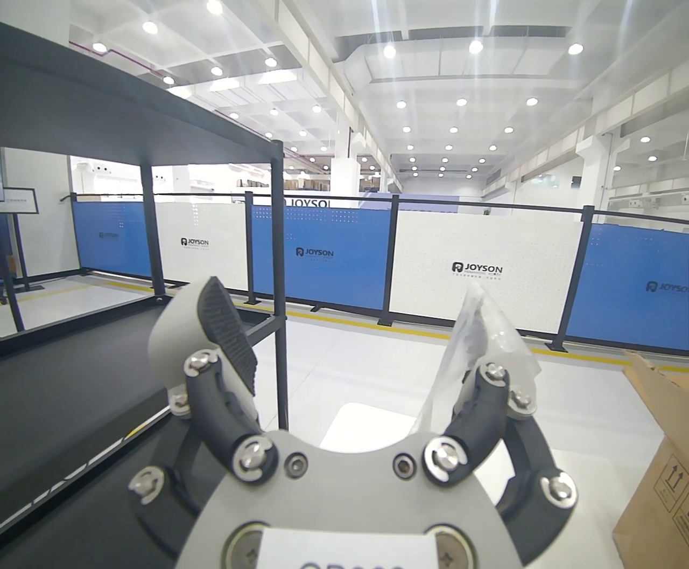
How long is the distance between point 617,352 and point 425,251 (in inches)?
74.86

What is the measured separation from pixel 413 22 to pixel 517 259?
2.880m

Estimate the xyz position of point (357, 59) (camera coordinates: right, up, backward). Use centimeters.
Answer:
(7.4, 314.5, -347.1)

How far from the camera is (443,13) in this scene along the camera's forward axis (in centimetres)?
249.9

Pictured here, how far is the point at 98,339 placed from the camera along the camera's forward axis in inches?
16.46

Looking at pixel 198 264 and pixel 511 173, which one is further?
pixel 511 173

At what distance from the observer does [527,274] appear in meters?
2.053

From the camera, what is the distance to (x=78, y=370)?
326 millimetres

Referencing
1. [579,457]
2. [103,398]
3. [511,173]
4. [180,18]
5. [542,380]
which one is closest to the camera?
[103,398]

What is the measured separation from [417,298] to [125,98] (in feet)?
7.480

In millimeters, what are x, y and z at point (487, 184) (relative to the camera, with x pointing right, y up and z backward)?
(2988, 2202, -5585)

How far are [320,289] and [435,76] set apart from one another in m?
3.651

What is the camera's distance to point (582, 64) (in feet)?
9.319

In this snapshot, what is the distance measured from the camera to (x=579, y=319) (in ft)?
6.614

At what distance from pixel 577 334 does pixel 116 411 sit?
9.152 ft

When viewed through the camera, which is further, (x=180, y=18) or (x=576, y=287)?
(x=180, y=18)

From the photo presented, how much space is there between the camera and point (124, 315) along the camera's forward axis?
0.525 m

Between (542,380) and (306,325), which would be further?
(306,325)

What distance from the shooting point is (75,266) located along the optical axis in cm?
301.7

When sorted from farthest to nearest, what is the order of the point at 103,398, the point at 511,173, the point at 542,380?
the point at 511,173 → the point at 542,380 → the point at 103,398

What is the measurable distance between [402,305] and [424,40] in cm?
329.0

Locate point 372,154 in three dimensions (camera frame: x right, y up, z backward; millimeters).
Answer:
(453, 2740, -5393)

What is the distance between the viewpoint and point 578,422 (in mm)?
1280
